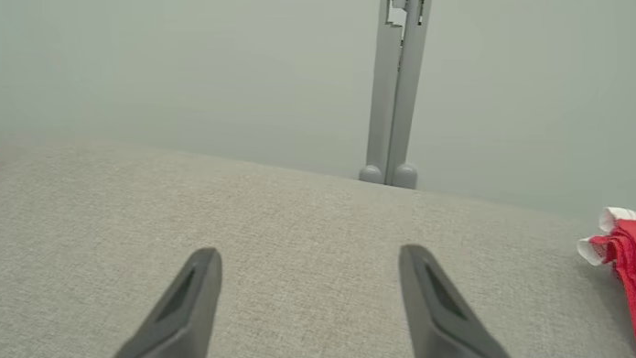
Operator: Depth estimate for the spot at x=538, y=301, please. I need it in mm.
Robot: 294
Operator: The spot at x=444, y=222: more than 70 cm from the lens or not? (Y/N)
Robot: N.
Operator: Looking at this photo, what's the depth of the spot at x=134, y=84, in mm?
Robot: 833
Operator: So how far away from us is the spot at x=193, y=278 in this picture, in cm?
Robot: 9.1
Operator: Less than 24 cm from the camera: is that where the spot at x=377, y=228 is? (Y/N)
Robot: N.
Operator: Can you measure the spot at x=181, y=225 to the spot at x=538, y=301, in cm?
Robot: 26.3
